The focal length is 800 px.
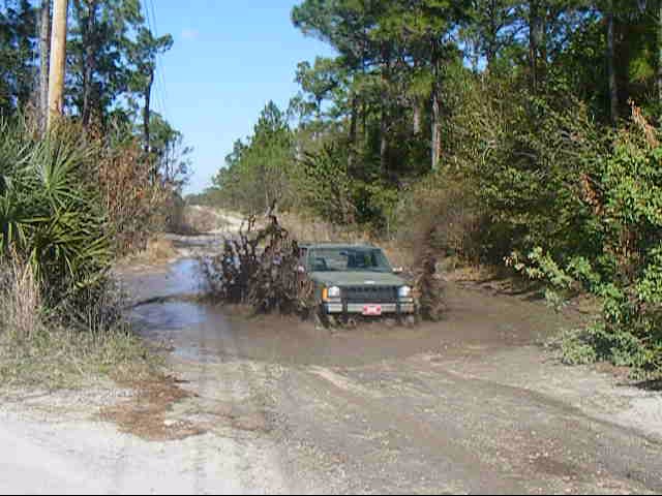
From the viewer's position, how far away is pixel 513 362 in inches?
440

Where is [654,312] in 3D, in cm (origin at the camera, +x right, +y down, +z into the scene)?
(400, 80, 988)

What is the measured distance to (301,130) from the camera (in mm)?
63188

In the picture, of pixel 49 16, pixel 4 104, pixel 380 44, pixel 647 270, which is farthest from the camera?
pixel 380 44

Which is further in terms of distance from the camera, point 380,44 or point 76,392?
point 380,44

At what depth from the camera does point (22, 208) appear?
1069 centimetres

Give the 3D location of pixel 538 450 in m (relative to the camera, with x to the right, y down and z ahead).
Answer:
(1.69, 1.65, 6.52)

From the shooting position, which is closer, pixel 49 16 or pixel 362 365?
pixel 362 365

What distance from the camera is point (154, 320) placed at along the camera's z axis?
1605cm

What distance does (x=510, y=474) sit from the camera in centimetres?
567

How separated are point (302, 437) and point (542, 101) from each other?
1398 centimetres

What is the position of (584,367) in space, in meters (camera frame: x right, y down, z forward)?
(3.34, 1.57, 10.52)

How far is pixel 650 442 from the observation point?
7.12 metres

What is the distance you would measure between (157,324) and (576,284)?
812cm

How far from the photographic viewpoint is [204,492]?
4844 mm

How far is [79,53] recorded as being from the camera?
45.6 metres

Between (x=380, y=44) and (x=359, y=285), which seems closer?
(x=359, y=285)

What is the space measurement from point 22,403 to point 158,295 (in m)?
12.9

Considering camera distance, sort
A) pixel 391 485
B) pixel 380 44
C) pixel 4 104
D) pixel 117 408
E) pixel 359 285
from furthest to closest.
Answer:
pixel 380 44 > pixel 4 104 > pixel 359 285 > pixel 117 408 > pixel 391 485

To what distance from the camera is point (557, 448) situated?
21.7ft

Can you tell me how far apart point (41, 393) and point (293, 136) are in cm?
5978

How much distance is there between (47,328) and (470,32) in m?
28.2

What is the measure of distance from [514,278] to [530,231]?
427 centimetres
